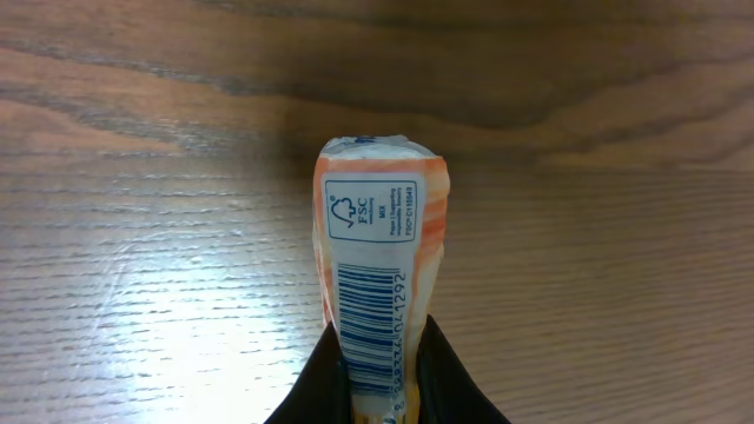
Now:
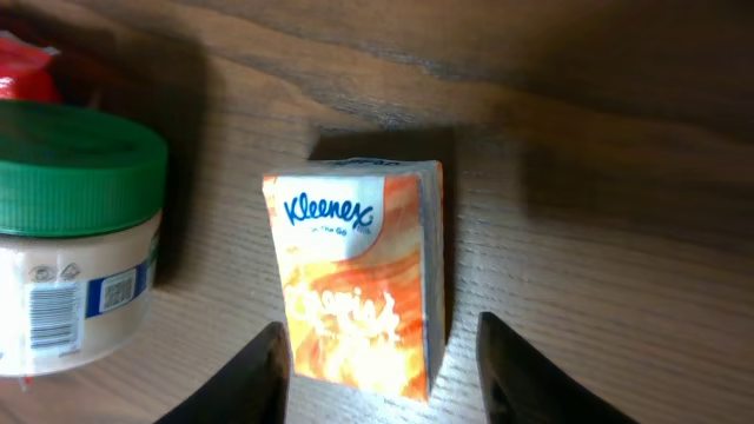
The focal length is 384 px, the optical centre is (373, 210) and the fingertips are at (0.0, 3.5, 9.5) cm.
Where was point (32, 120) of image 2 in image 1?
out of view
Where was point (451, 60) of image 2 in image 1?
[240, 77]
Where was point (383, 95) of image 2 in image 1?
[176, 115]
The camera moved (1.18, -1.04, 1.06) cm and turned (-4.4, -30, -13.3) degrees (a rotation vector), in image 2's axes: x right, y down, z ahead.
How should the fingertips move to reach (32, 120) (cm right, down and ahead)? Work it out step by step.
Match in image 1: out of view, so can't triangulate
Depth by eye ≈ 12.9 cm
Right of the camera ≈ -11.6 cm
Down from the camera ≈ -3.1 cm
From the fingertips = (right, down, depth) - fingertips = (-11.6, -3.1, 12.9) - (0.0, 3.5, 9.5) = (-11.6, -6.6, 3.4) cm
If I closed now, would that point be between the fingertips? no
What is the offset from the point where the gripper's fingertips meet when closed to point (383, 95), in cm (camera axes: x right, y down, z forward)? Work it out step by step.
Match in image 1: (176, 115)
Lens distortion: small
With the camera's turn undone = (176, 115) rotated by (4.4, 30, 13.3) degrees = (416, 76)
Parallax in x = 416 - 383 = 33 px
Pixels from centre = 416 - 373 = 43 px
Depth = (focal length · move right - pixels from centre · move ahead) / parallax = (384 · 1.18 - 43 · 1.06) / 33 = (453.12 - 45.58) / 33 = 407.54 / 33 = 12.3 cm
Right of the camera = (x - centre x) · depth / focal length = (383 - 373) · 12.3 / 384 = 0.3 cm
Down from the camera = (y - centre y) · depth / focal length = (95 - 210) · 12.3 / 384 = -3.7 cm
From the fingertips = (right, down, depth) - fingertips = (0.3, -3.7, 12.3) - (0.0, 3.5, 9.5) = (0.3, -7.2, 2.8) cm
If I closed now, would that point be between the fingertips? no
